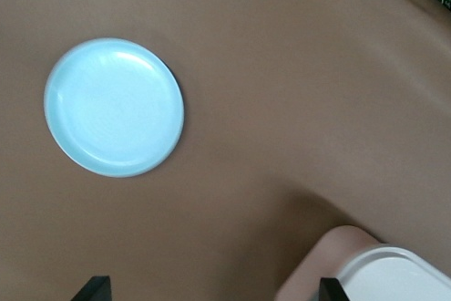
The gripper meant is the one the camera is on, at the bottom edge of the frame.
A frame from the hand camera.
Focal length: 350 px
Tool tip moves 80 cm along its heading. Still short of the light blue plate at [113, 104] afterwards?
no
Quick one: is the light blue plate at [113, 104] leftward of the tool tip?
yes
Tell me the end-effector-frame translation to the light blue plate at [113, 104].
left: 16.3 cm, up: 11.5 cm, forward: 33.8 cm
